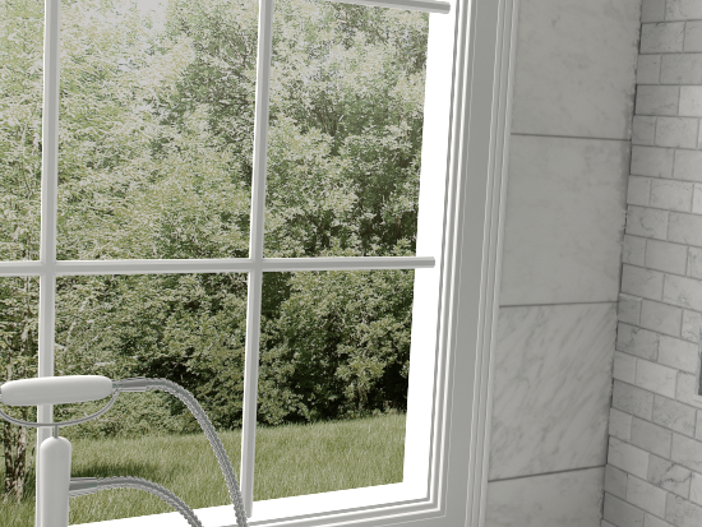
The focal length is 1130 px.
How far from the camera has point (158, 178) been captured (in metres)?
7.28

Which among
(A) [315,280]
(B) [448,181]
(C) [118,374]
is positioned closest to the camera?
(B) [448,181]

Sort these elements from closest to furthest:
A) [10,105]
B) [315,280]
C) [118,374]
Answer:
[10,105] < [118,374] < [315,280]

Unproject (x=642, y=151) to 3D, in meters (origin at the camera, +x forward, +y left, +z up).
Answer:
(2.45, -0.64, 0.25)

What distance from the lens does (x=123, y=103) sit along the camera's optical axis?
7.12 metres

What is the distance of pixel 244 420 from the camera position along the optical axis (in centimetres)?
221

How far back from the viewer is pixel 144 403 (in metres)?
7.45

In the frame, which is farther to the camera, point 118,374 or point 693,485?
point 118,374

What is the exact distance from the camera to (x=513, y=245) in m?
2.39

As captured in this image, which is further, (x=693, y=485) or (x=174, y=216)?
(x=174, y=216)

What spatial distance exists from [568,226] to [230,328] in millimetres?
5373

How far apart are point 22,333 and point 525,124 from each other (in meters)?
5.30

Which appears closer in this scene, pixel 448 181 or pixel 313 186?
pixel 448 181

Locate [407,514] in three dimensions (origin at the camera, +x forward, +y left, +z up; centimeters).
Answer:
(236, -12, -52)

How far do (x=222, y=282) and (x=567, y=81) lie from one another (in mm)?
5367

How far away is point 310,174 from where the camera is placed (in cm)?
773

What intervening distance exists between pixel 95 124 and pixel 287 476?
2753mm

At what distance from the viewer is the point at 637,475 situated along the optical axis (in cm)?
248

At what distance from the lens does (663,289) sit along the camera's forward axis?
7.89ft

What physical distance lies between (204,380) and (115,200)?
4.39 feet

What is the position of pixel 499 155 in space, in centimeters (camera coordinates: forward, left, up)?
(233, -31, 23)

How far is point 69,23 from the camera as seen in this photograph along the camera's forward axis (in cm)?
691

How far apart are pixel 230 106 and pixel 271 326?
4.94 ft
